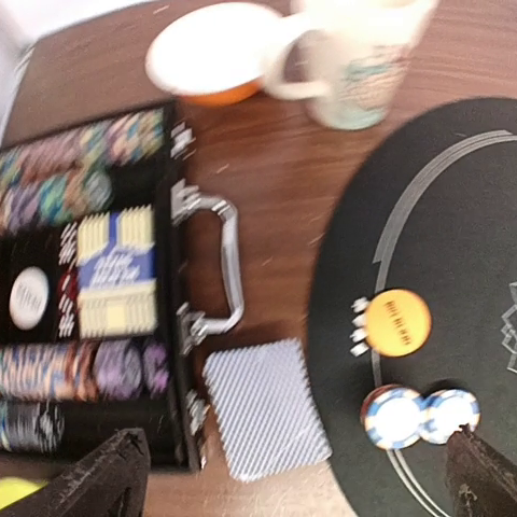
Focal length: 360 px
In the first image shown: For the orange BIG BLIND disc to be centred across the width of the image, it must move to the left.
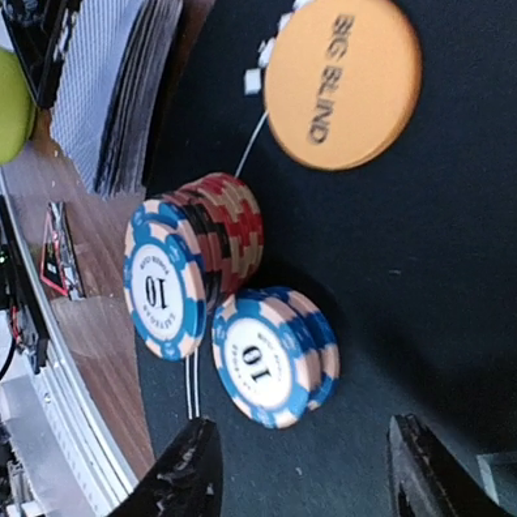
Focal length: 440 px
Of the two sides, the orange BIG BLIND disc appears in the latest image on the right.
